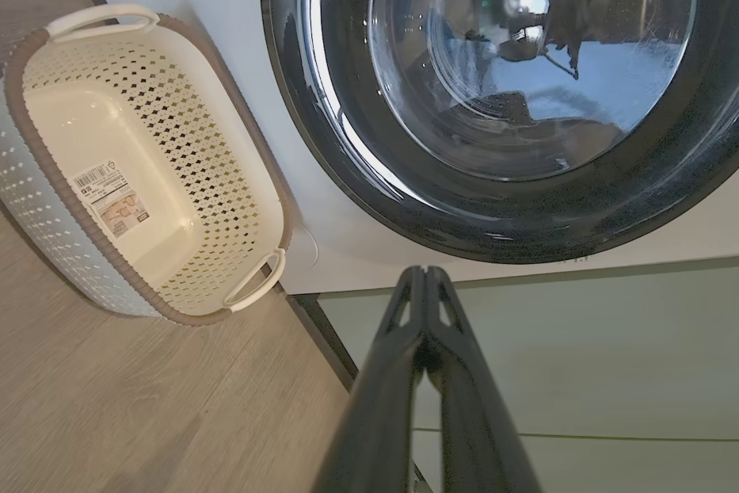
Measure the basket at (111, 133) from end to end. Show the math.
Actual size: about 29.3 cm
Opposite edges: (50, 24), (218, 320)
Size in pixels = sqrt((218 - 50)^2 + (320 - 24)^2) = 340 px
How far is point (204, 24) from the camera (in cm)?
42.5
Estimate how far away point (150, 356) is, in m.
0.459
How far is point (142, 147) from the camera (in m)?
0.483
